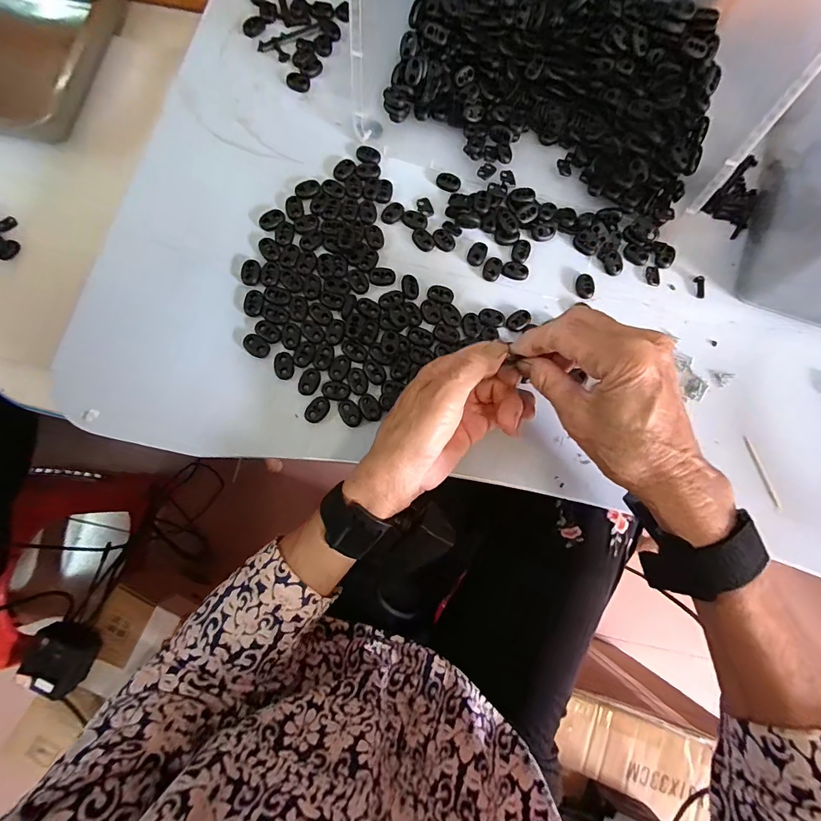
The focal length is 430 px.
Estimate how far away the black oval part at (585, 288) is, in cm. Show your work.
Opposite edges: (585, 273), (585, 300)
Physical size ≈ 2.2 cm
Size in the image = 300 - 273 = 27 px
Depth = focal length * physical size / size in the image = 430 * 2.2 / 27 = 35.0 cm
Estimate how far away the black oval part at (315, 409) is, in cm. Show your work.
Opposite edges: (327, 398), (308, 421)
Physical size ≈ 2.3 cm
Size in the image = sqrt((327 - 308)^2 + (421 - 398)^2) = 30 px
Depth = focal length * physical size / size in the image = 430 * 2.3 / 30 = 33.0 cm
